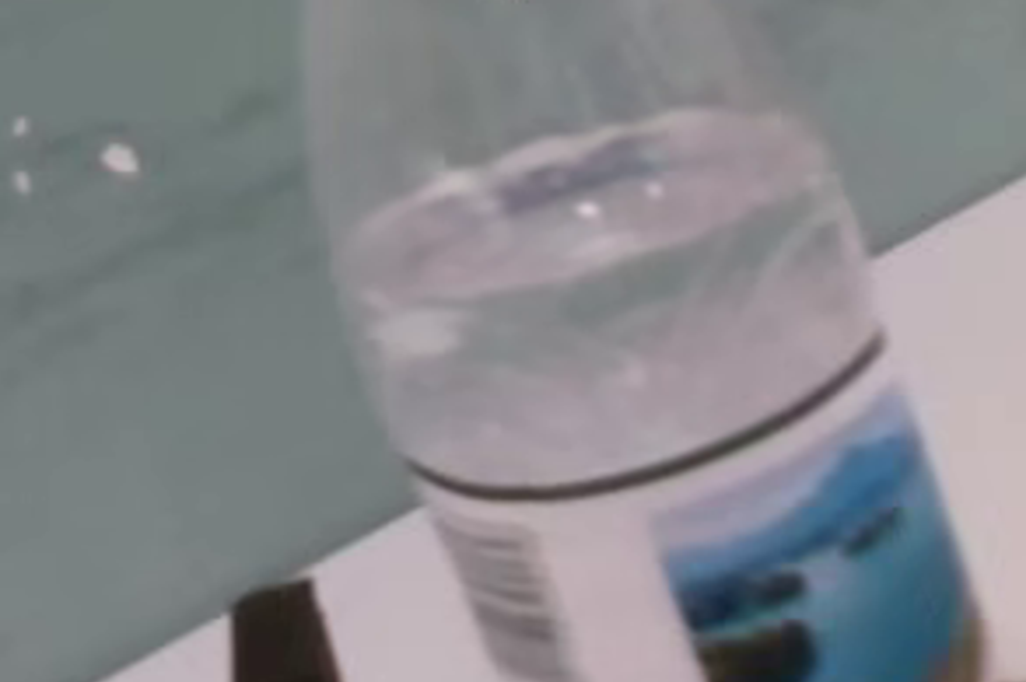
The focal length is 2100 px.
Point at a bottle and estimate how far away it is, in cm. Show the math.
Location: (597, 257)
Edge pixels: (335, 271), (798, 112)
Apparent size = √((798 - 335)² + (271 - 112)²) = 490 px
Physical size ≈ 6.0 cm
Distance from the camera = focal length × physical size / apparent size = 2100 × 6.0 / 490 = 25.7 cm
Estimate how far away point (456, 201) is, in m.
0.247
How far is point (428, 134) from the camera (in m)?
0.249
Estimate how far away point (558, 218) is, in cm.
24.0
